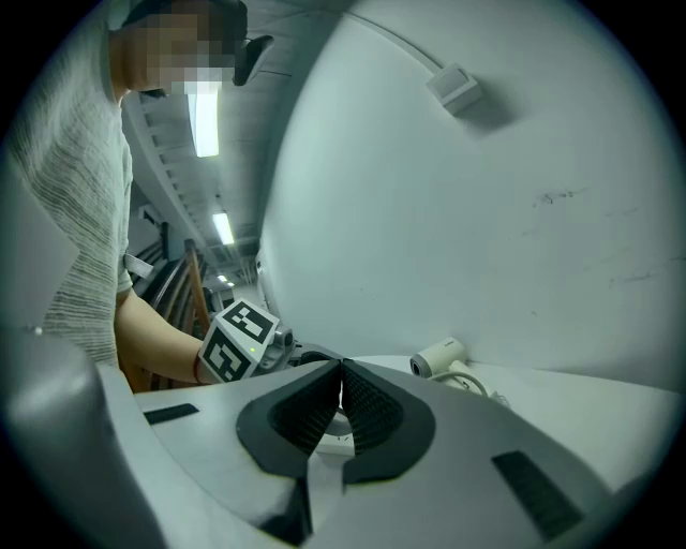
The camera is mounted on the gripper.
Operator: For this image, determine the depth of the hair dryer seen at (436,361).
Robot: Roughly 286 mm.
Operator: For this image, determine the depth of the spot at (272,146).
Robot: Roughly 1268 mm.
Operator: For this image, determine the depth of the spot at (423,331).
Robot: Roughly 411 mm.
Operator: For this image, determine the depth of the spot at (486,219).
Robot: Roughly 236 mm.
Operator: For this image, determine the depth of the spot at (411,340).
Robot: Roughly 456 mm.
